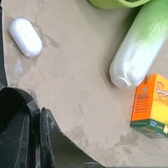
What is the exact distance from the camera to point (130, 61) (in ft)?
1.76

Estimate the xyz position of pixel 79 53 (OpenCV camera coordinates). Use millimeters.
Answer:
(-11, -57, 532)

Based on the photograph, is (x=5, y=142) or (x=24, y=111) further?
(x=24, y=111)

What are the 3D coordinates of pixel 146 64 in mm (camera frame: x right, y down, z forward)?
(115, -37, 546)

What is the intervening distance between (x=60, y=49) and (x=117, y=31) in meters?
0.17

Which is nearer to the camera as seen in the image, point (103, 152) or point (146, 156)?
point (103, 152)

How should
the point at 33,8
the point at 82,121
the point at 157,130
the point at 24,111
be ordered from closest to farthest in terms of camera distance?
1. the point at 24,111
2. the point at 33,8
3. the point at 82,121
4. the point at 157,130

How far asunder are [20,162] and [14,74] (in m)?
0.37

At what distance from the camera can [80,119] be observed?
0.51 meters

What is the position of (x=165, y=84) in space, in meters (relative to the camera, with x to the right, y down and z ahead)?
(0.170, 0.000, 0.617)

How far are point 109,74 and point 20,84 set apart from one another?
193mm

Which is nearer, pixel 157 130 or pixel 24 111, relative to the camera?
pixel 24 111

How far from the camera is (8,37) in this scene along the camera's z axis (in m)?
0.43

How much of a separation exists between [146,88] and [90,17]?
0.19m

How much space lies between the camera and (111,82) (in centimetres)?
57.8

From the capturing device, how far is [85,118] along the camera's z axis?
0.52 meters

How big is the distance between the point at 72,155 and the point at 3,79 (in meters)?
0.09

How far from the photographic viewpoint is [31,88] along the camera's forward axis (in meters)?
0.45

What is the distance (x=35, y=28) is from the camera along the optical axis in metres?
0.47

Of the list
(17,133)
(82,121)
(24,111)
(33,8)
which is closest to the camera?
(17,133)

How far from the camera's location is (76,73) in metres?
0.52

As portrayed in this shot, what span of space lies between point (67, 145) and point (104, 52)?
1.624 feet

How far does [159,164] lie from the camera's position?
1.41 inches
